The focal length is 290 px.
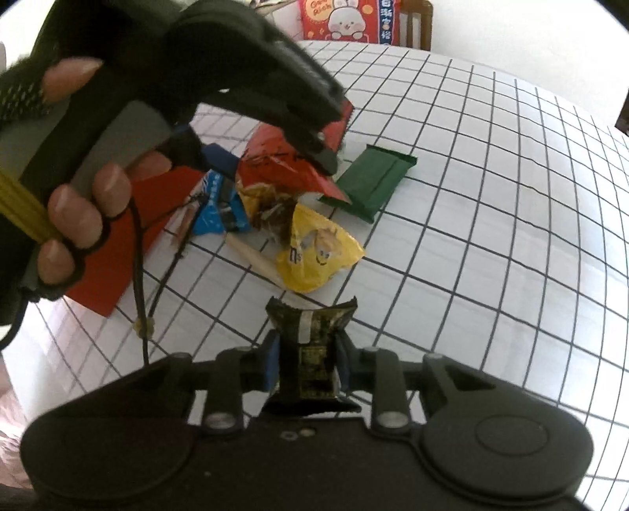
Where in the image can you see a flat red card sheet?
[130,235]

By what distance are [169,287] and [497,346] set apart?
26.8 cm

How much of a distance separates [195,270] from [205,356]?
0.08 metres

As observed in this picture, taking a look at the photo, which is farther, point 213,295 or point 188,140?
point 213,295

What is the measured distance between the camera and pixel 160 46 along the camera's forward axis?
71 mm

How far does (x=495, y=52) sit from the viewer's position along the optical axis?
2.130 feet

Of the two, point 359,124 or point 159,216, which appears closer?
point 159,216

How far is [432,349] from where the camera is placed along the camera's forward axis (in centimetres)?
17.7

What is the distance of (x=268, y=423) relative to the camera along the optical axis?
0.06 m

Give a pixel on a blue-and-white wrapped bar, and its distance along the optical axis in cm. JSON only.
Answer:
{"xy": [218, 212], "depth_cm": 23.4}

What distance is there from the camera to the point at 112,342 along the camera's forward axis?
0.23m

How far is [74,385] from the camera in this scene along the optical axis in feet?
0.70

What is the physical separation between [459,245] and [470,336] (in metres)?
0.07

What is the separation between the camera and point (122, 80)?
75 millimetres

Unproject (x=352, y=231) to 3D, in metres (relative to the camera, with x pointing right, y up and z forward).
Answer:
(0.034, 0.030, 0.231)

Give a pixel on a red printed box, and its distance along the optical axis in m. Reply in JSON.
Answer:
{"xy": [349, 19], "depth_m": 0.701}

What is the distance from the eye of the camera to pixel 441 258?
0.21 metres

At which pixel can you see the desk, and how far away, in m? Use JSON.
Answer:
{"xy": [491, 235], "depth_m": 0.205}

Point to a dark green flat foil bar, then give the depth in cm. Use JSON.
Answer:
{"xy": [372, 182], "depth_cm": 24.1}

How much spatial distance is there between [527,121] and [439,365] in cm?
37.4

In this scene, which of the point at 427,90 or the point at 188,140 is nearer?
the point at 188,140

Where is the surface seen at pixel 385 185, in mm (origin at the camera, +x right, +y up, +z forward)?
(65, 71, 238)
